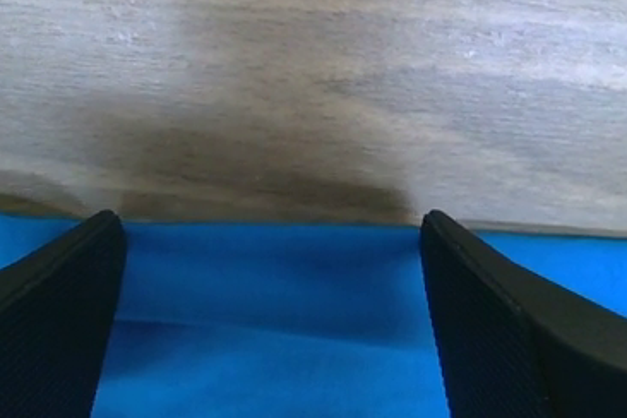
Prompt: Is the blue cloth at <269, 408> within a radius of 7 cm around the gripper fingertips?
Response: Yes.

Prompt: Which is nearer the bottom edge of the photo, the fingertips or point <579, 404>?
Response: Point <579, 404>.

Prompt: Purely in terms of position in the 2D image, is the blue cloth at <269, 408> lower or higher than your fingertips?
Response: Lower.

